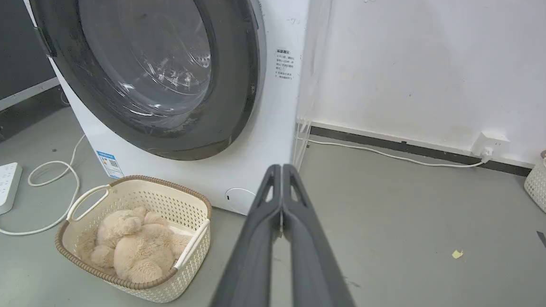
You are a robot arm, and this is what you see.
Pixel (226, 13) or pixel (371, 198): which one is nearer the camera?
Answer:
pixel (226, 13)
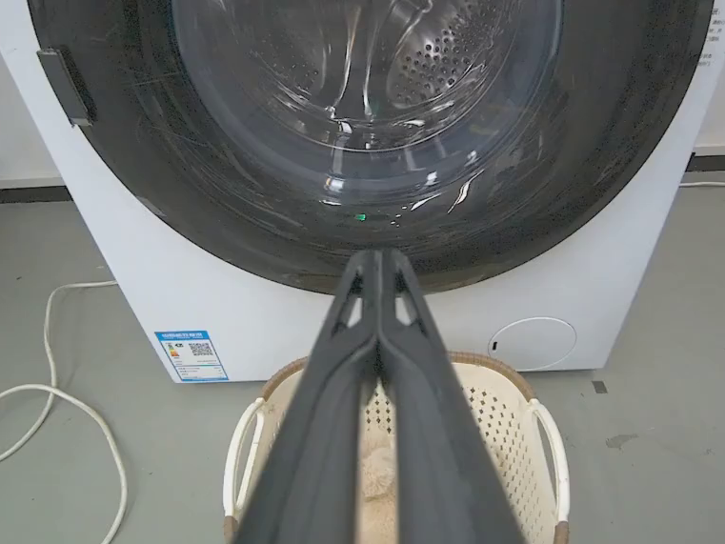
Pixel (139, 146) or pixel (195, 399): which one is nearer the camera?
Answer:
pixel (139, 146)
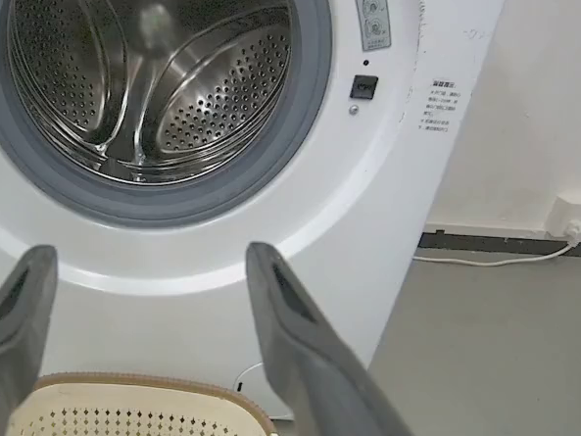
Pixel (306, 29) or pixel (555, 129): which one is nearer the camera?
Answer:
pixel (306, 29)
